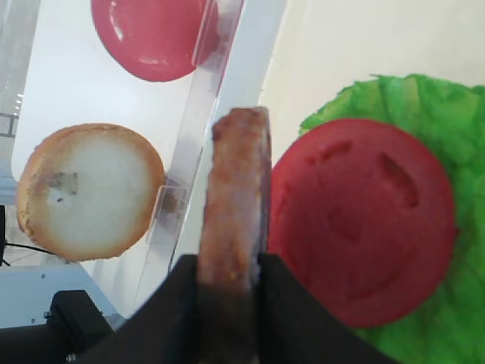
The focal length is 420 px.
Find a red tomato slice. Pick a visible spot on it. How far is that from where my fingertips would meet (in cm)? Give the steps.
Where the fingertips would meet: at (228, 282), depth ≈ 12.2 cm
Red tomato slice: at (363, 224), depth ≈ 16.1 cm
Forward = object depth - fingertip depth = 16.1 - 12.2 = 3.9 cm
Right of the fingertips ≈ 5.1 cm
Down from the fingertips ≈ -1.4 cm
Total distance = √(forward² + right² + down²) = √(3.9² + 5.1² + (-1.4)²) = 6.6 cm
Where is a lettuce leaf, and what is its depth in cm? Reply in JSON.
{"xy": [450, 340], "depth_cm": 14.1}
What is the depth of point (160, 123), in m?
0.338
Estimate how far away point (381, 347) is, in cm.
15.7
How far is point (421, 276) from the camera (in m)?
0.144
